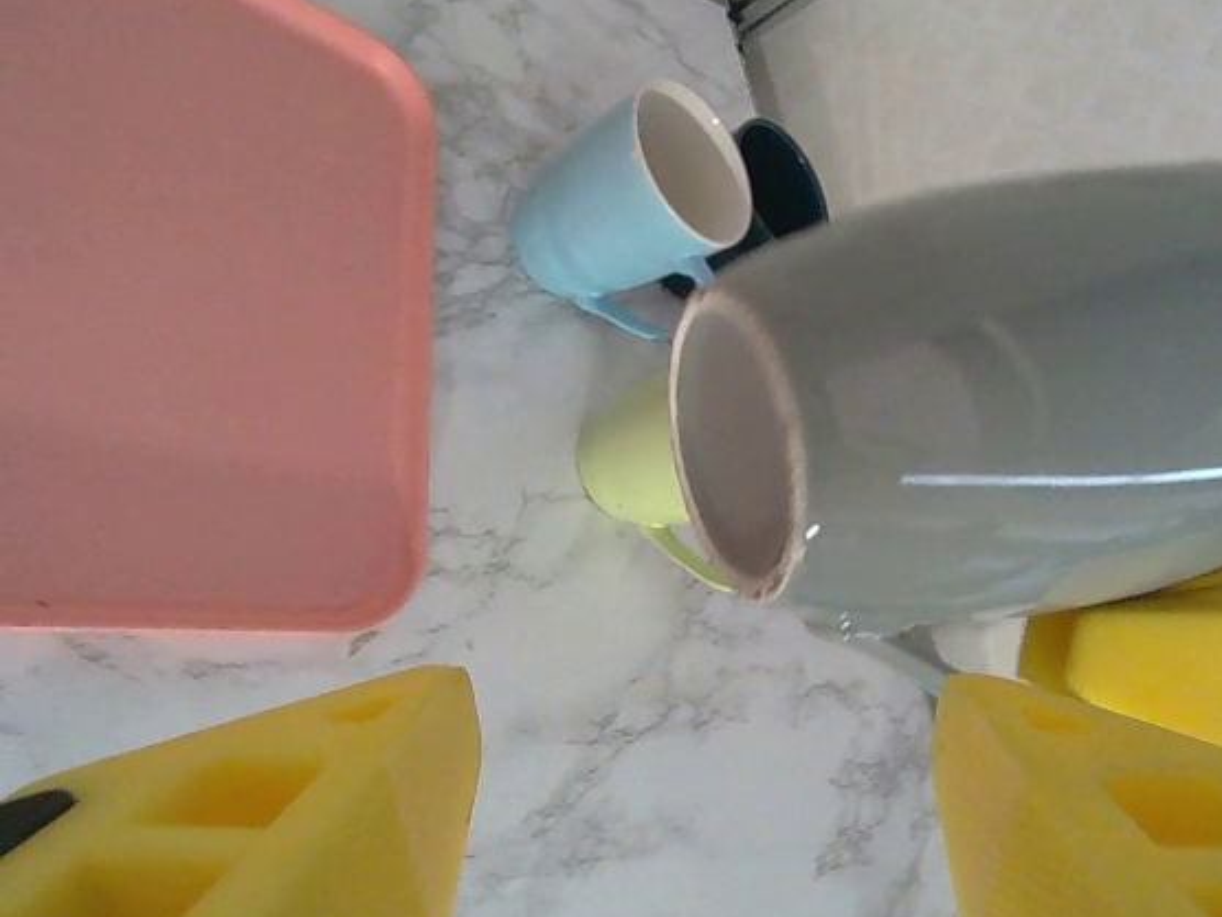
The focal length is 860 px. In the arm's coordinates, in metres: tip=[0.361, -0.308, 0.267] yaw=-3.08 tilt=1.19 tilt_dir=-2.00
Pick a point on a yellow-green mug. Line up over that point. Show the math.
Yellow-green mug: at (627, 445)
Spot straight below the gripper: (45, 785)
Gap right in the image ≈ 0.179 m
Gap up in the image ≈ 0.161 m
Image right, in the arm's axes = (cos(yaw), sin(yaw)) = (cos(-3.08), sin(-3.08)) = (-0.998, -0.062)
Image up, in the arm's axes = (-sin(yaw), cos(yaw)) = (0.062, -0.998)
Move = gap right * image right + gap up * image up = 0.179 * (-0.998, -0.062) + 0.161 * (0.062, -0.998) = (-0.169, -0.172) m
New position = tip + move = (0.361, -0.308) + (-0.169, -0.172) = (0.192, -0.480) m
Length of the move = sqrt((-0.169)^2 + (-0.172)^2) = 0.241 m
Lined up to begin with (within 0.02 m)? 0.241 >= 0.02, so no
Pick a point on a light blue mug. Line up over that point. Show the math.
Light blue mug: at (647, 192)
Spot straight below the gripper: (45, 785)
Gap right in the image ≈ 0.127 m
Gap up in the image ≈ 0.246 m
Image right, in the arm's axes = (cos(yaw), sin(yaw)) = (cos(-3.08), sin(-3.08)) = (-0.998, -0.062)
Image up, in the arm's axes = (-sin(yaw), cos(yaw)) = (0.062, -0.998)
Move = gap right * image right + gap up * image up = 0.127 * (-0.998, -0.062) + 0.246 * (0.062, -0.998) = (-0.111, -0.253) m
New position = tip + move = (0.361, -0.308) + (-0.111, -0.253) = (0.250, -0.561) m
Length of the move = sqrt((-0.111)^2 + (-0.253)^2) = 0.276 m
Lined up to begin with (within 0.02 m)? 0.276 >= 0.02, so no
